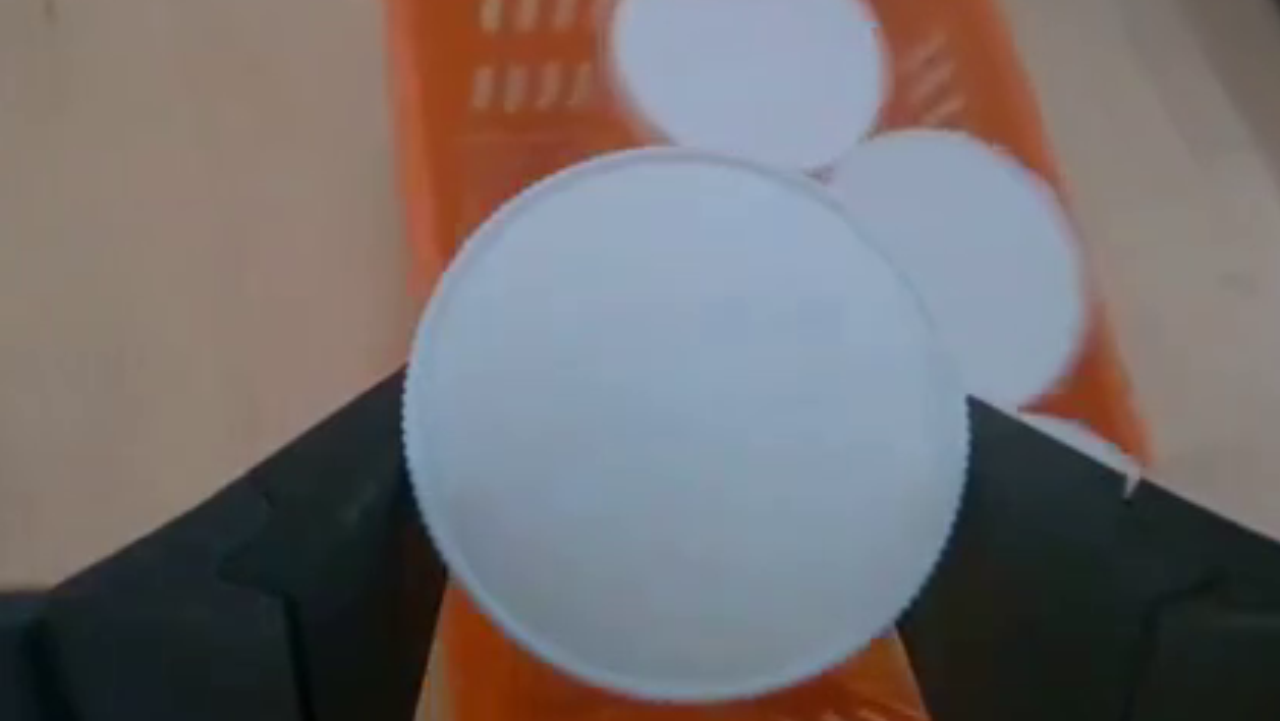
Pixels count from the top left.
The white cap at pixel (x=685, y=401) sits 8.3 centimeters from the camera.
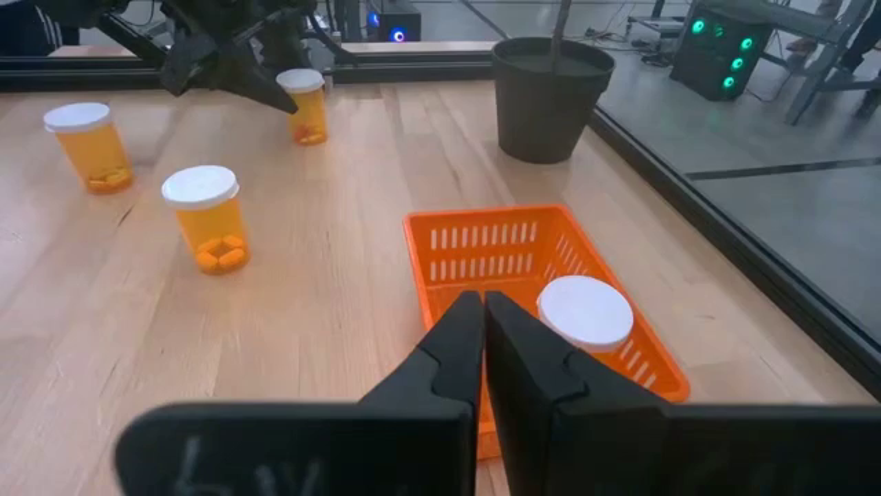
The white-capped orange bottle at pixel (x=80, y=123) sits 34.8 centimeters from the camera.
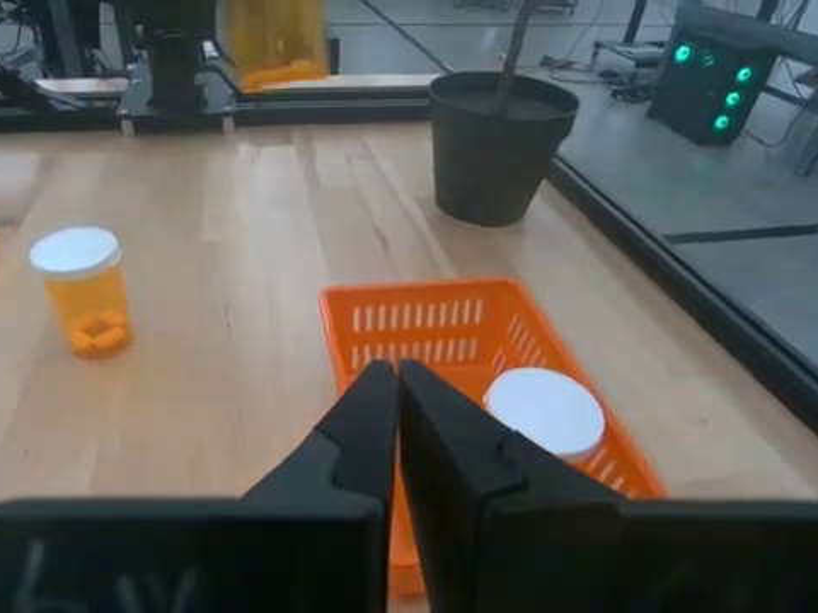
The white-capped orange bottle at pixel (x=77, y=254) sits 30.0 centimeters from the camera.
